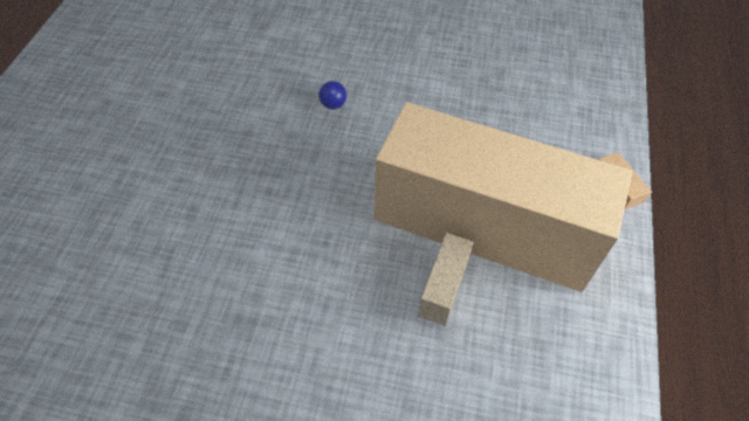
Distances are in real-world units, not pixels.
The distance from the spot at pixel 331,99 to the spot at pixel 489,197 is 11.8 inches.
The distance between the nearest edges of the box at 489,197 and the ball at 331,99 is 4.9 inches.
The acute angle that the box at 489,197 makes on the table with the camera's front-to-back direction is 69°.
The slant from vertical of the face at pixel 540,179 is 90°.
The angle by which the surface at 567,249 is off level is 90°.
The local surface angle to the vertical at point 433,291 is 90°.
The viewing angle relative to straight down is 34°.
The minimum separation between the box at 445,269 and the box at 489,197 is 0.4 inches.
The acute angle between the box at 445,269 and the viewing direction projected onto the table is 20°.
